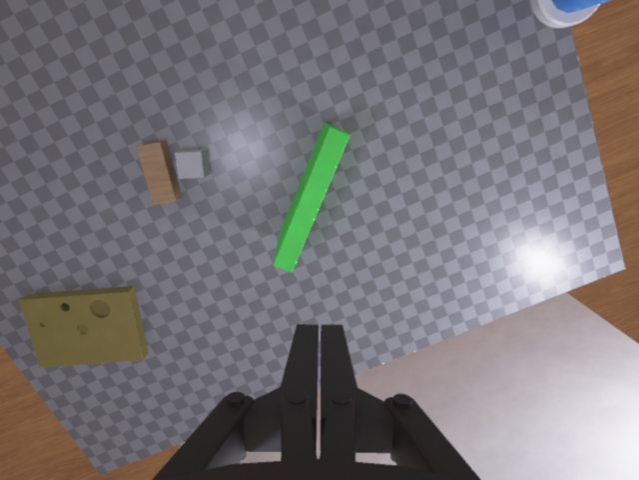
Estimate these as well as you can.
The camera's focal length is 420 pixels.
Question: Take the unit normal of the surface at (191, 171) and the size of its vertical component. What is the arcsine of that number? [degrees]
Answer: around 90 degrees

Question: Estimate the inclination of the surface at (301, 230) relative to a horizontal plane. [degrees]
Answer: around 0 degrees

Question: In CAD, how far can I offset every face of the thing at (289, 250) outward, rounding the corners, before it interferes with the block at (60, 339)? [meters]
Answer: around 0.243 m

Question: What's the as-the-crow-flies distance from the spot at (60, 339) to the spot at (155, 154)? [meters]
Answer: around 0.338 m

